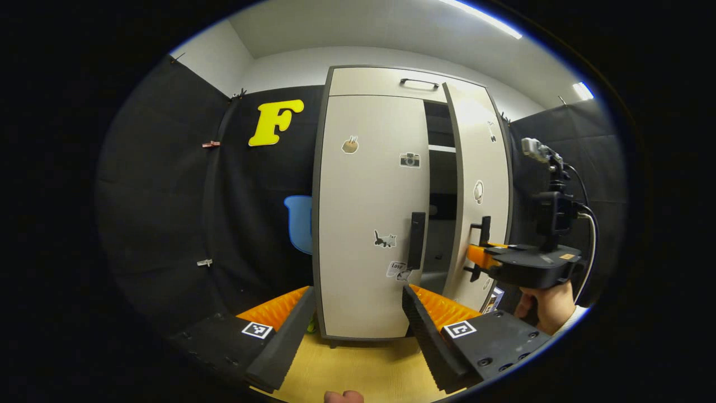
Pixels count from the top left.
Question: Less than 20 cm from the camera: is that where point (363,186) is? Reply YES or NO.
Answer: NO

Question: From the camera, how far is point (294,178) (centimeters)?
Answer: approx. 78.3 cm

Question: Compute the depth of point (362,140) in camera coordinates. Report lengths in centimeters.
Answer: approx. 39.4 cm

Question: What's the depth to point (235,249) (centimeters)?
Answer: approx. 75.2 cm

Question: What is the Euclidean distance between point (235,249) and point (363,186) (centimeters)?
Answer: approx. 79.8 cm

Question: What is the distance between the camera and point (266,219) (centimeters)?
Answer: approx. 77.0 cm

